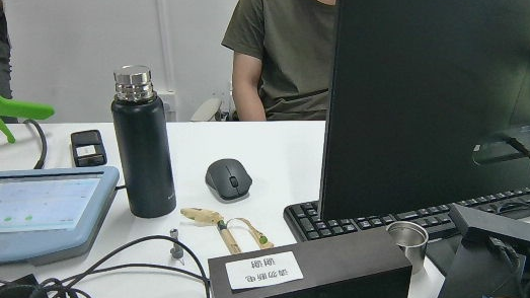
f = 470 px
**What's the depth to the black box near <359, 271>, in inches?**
About 21.1 inches from the camera.

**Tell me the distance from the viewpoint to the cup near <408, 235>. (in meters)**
About 0.646 meters from the camera.

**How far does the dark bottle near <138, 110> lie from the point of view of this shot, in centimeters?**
It's 64.7 centimeters away.

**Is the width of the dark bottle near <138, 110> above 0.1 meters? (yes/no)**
No.

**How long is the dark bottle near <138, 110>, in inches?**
I'd guess 9.0 inches.

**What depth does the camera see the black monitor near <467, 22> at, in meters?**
Roughly 0.430 meters.

